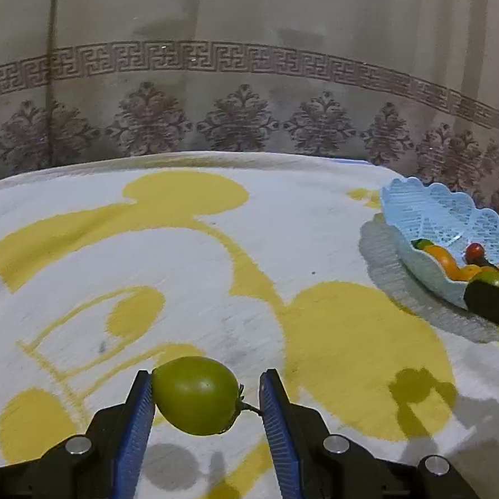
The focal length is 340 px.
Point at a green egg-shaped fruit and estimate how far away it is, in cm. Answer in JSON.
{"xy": [197, 395], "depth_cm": 10.6}
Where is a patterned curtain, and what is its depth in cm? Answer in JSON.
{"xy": [155, 63], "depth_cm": 43.4}
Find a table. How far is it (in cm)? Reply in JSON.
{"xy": [43, 270], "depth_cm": 28.4}
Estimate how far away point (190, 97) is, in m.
0.481
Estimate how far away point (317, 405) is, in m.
0.205
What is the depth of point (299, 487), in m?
0.063
